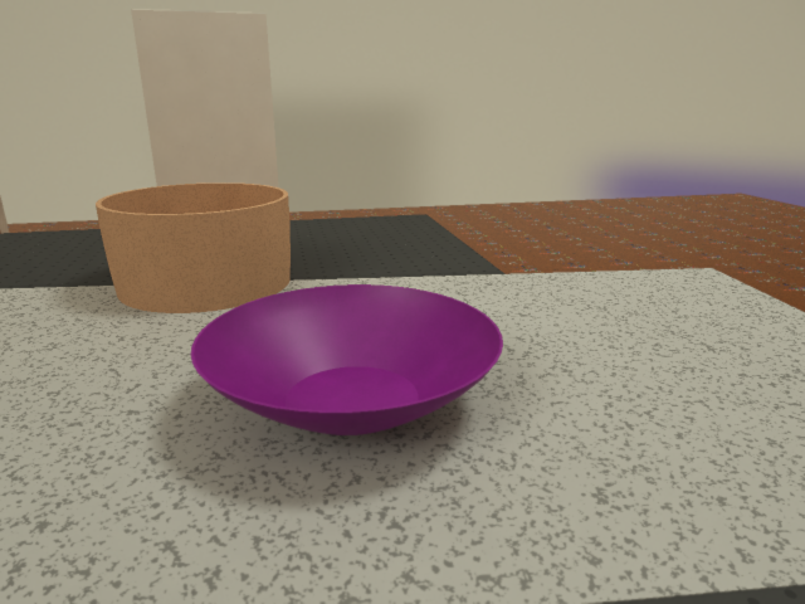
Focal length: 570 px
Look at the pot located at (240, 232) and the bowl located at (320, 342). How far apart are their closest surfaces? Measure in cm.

8.9

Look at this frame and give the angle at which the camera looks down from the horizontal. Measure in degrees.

20

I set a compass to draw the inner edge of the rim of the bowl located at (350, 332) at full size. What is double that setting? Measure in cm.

14.7

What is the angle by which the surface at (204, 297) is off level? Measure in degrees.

86

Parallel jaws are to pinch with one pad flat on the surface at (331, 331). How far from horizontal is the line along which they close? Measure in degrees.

51

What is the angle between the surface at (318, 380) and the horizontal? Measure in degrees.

0

